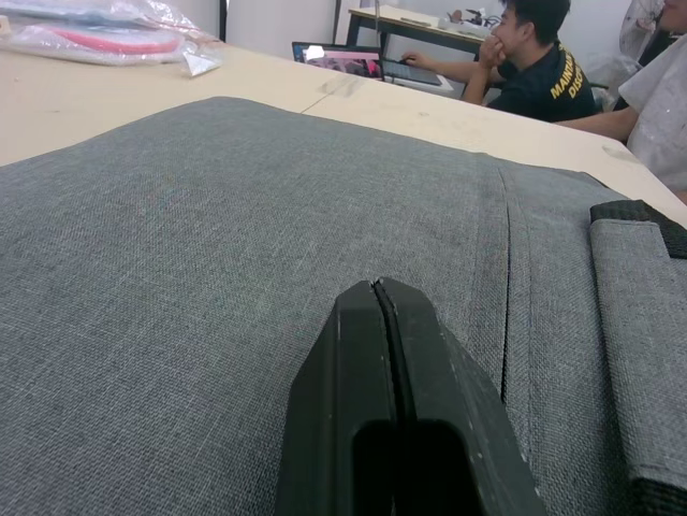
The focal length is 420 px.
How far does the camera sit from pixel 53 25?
48.8 centimetres

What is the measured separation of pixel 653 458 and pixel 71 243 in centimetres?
15.0

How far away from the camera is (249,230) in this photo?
13.7 centimetres

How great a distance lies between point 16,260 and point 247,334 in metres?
0.067

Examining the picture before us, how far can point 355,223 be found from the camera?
14.8 cm

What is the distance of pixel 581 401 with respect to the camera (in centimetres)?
9.4

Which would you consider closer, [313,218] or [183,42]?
[313,218]

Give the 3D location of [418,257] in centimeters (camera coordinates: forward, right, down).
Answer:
(13.6, 2.3, 0.0)

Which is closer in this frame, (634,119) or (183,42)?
(183,42)

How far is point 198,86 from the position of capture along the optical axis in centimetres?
47.2

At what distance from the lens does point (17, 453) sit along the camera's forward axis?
0.075 metres

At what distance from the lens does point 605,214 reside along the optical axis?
175 mm

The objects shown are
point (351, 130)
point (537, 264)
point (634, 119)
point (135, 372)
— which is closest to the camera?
point (135, 372)

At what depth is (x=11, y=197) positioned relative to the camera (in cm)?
13.3

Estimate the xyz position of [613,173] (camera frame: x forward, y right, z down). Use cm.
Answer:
(53.3, 34.2, -10.5)

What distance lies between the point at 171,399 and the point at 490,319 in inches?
3.15

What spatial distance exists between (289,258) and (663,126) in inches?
40.37

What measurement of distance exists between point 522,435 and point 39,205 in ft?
0.490

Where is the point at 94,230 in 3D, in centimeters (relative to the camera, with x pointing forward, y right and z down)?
(12.7, -7.6, -0.8)

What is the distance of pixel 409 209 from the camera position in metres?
0.162

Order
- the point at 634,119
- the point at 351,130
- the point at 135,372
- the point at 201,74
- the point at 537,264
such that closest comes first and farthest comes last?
the point at 135,372 → the point at 537,264 → the point at 351,130 → the point at 201,74 → the point at 634,119

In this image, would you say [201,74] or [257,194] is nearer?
[257,194]

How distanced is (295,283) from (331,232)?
27 mm
